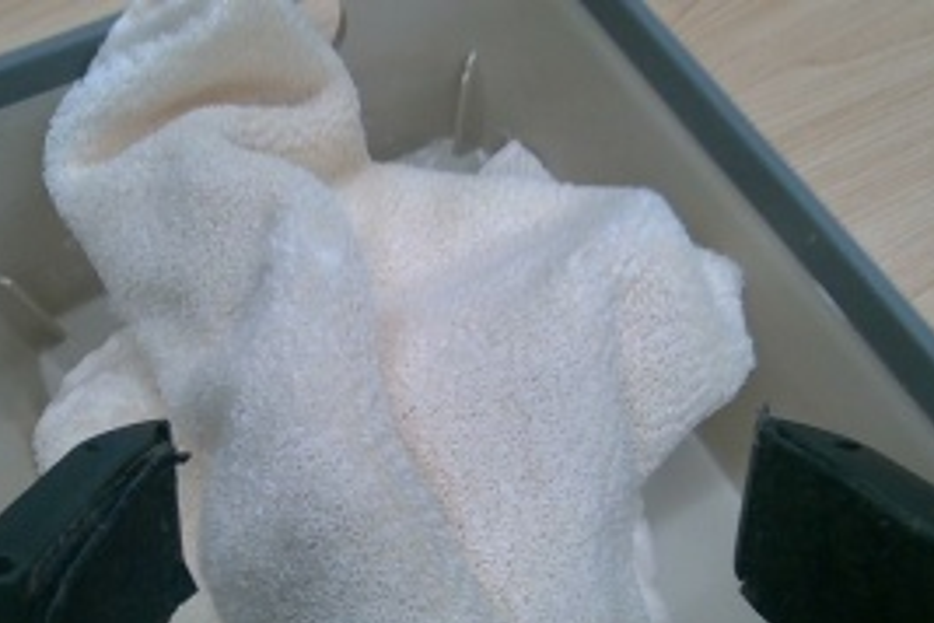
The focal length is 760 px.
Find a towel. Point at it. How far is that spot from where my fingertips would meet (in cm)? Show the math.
Where the fingertips would meet: pixel (446, 470), depth ≈ 11.4 cm
Towel: pixel (428, 348), depth ≈ 15.5 cm
Forward = object depth − fingertip depth = 15.5 − 11.4 = 4.1 cm
Right of the fingertips ≈ 0.0 cm
Down from the fingertips ≈ -2.2 cm
Straight-line distance = √(forward² + right² + down²) = √(4.1² + 0.0² + (-2.2)²) = 4.7 cm
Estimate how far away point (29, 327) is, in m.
0.233
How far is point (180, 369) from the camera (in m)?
0.179
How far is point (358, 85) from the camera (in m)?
0.230
